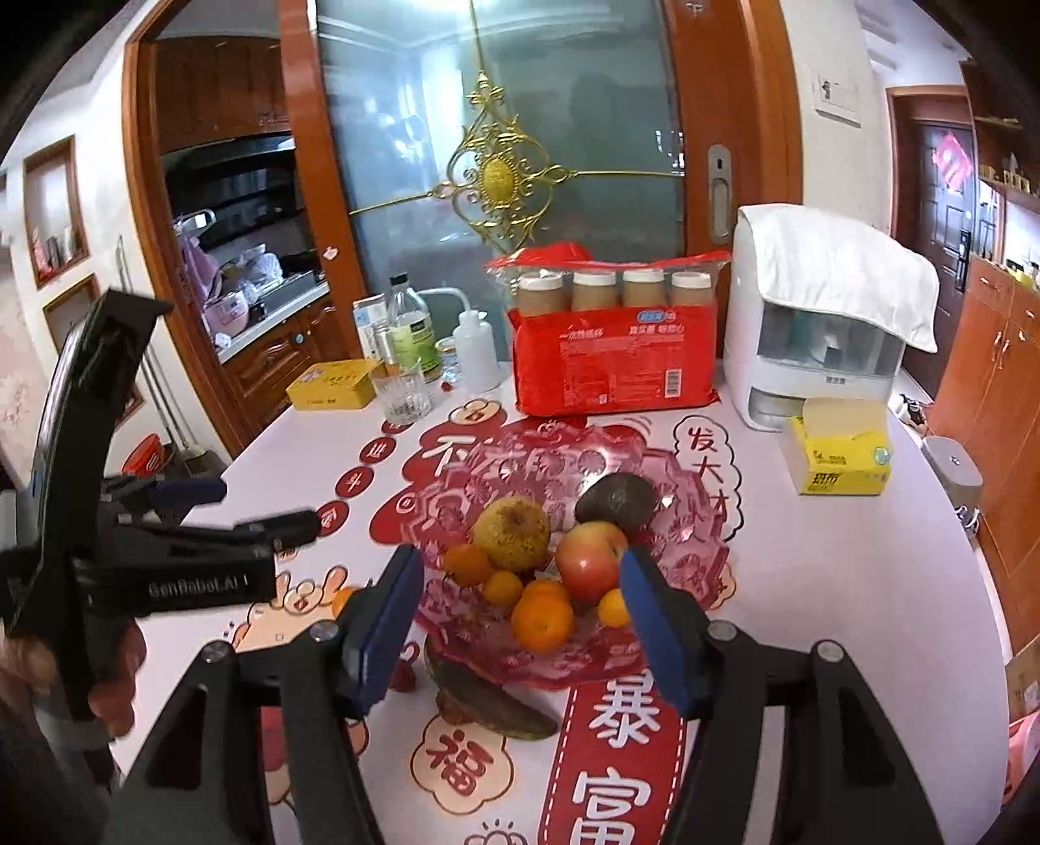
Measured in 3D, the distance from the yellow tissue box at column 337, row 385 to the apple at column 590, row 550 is 53.3 cm.
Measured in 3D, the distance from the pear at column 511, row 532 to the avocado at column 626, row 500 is 10.3 cm.
